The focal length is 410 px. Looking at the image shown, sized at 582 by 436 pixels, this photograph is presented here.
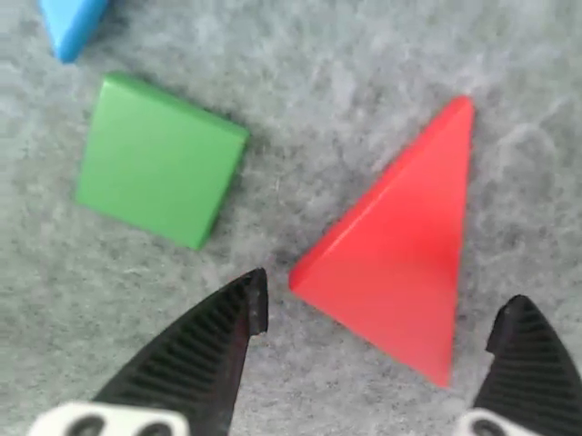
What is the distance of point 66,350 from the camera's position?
14.3 cm

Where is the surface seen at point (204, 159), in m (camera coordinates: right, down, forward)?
(-0.025, -0.015, 0.105)

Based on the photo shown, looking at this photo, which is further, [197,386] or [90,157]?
[90,157]

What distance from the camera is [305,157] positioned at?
11.4 centimetres

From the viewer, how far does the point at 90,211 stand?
12.0 centimetres

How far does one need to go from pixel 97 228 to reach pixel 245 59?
0.07 m

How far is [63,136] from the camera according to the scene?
0.363 ft

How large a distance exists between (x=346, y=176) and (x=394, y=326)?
0.176ft

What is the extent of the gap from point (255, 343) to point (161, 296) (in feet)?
0.12

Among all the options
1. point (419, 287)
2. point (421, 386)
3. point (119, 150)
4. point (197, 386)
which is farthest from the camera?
point (421, 386)

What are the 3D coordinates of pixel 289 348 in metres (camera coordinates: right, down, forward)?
(-0.004, 0.046, 0.144)

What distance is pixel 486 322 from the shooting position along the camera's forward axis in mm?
140

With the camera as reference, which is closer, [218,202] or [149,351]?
[149,351]

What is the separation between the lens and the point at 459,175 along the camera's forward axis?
0.11m

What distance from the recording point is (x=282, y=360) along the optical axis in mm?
146

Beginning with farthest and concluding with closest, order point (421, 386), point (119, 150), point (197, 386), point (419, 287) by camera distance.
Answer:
point (421, 386) > point (419, 287) > point (119, 150) > point (197, 386)

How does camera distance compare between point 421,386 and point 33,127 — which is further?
point 421,386

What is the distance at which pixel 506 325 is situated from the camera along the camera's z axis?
4.03 inches

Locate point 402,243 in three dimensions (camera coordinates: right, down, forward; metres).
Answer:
(0.031, 0.008, 0.122)

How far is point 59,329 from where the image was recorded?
139 millimetres

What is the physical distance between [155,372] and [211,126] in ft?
0.19

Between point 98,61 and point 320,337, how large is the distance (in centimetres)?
10.6

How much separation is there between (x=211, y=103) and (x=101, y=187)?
0.122ft
